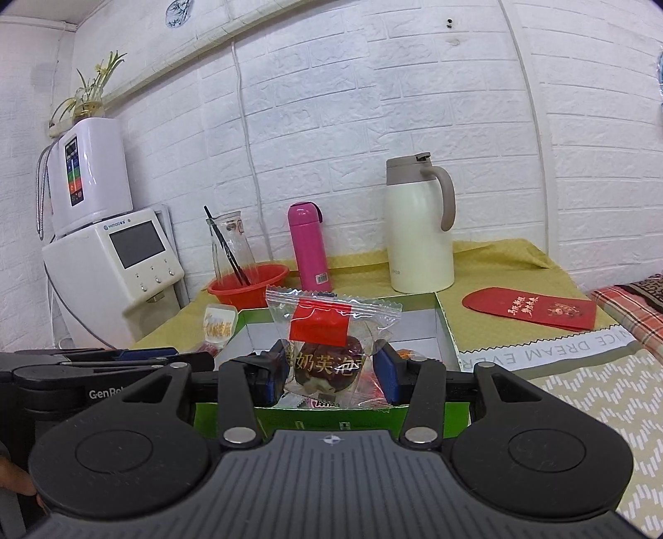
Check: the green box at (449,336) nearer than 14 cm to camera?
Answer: No.
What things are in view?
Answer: There is a black gripper, a green and white box, a clear packet with a red label, a pink bottle, a cream jug, a glass pitcher, an orange-red bowl, a red envelope, a white machine with a screen and a plant.
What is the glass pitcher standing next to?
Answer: The glass pitcher is next to an orange-red plastic bowl.
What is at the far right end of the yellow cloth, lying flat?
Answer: It is a red envelope with gold markings.
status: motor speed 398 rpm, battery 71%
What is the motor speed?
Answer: The motor speed is 398 rpm.
